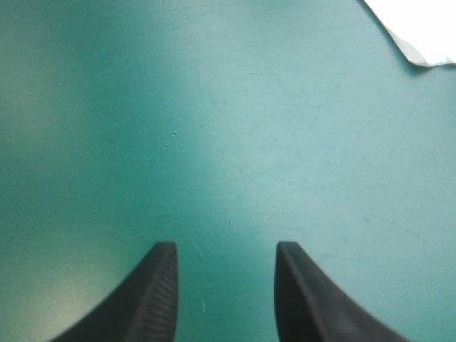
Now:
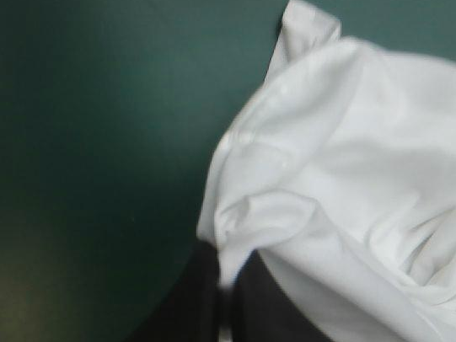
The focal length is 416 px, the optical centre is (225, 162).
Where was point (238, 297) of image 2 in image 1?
on the gripper
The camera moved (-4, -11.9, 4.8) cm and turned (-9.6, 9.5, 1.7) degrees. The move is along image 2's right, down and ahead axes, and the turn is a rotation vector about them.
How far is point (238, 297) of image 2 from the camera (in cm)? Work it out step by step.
In image 1: it moves with the camera, so can't triangulate
Depth by eye ≈ 9.1 cm
